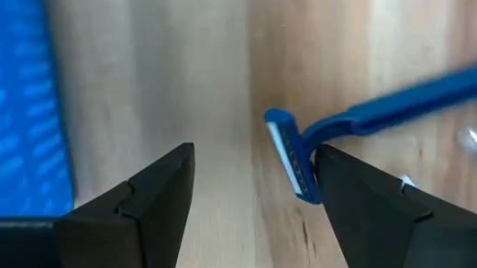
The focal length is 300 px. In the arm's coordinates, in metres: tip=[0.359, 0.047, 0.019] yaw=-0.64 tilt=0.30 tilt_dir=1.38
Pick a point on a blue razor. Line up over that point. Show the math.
Blue razor: at (376, 116)
Going straight down, the gripper lands at: (258, 157)
Gap right in the image ≈ 0.042 m
Gap up in the image ≈ 0.017 m
Image right, in the arm's axes = (cos(yaw), sin(yaw)) = (cos(-0.64), sin(-0.64)) = (0.802, -0.597)
Image up, in the arm's axes = (-sin(yaw), cos(yaw)) = (0.597, 0.802)
Move = gap right × image right + gap up × image up = 0.042 × (0.802, -0.597) + 0.017 × (0.597, 0.802) = (0.044, -0.011) m
Goal = tip + move = (0.359, 0.047) + (0.044, -0.011) = (0.403, 0.036) m
Distance to move = √(0.044² + (-0.011)²) = 0.045 m
Lined up already (within 0.02 m)? 0.045 ≥ 0.02, so no
